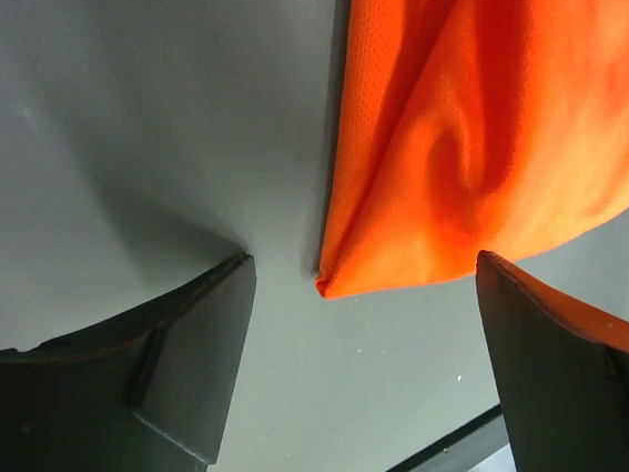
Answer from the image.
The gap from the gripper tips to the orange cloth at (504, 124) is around 6.5 cm.
